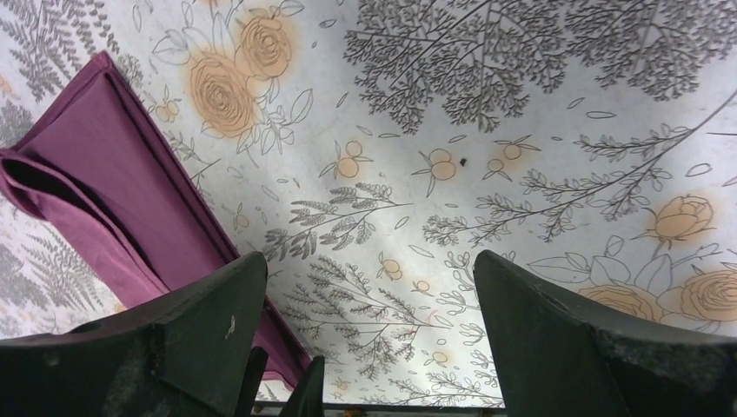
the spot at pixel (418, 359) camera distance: 24 cm
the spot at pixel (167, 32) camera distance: 19 cm
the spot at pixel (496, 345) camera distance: 12 cm
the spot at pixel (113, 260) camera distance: 32 cm
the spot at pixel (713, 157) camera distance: 13 cm
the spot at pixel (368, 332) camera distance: 24 cm
